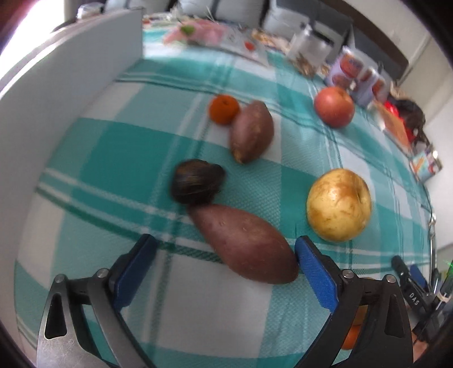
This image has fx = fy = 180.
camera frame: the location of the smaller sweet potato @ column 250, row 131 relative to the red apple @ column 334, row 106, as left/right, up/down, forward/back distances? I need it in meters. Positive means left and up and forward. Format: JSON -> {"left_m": 0.135, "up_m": -0.071, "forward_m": -0.061}
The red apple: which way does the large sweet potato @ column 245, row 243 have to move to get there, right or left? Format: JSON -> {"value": "right"}
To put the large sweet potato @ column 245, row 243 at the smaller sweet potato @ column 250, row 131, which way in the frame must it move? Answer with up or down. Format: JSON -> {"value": "up"}
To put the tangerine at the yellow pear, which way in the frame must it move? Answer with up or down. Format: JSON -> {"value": "down"}
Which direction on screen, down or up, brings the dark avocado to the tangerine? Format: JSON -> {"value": "up"}
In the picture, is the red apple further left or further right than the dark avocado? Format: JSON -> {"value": "right"}
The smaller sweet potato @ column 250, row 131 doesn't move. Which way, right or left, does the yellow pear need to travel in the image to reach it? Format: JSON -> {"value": "left"}
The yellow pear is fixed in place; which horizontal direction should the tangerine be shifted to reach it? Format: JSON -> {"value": "right"}
